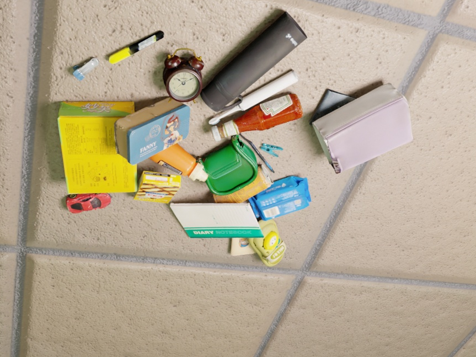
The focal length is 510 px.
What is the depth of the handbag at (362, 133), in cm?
114.9
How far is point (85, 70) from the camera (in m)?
1.01
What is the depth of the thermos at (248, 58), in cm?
105.0
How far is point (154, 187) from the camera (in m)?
1.17
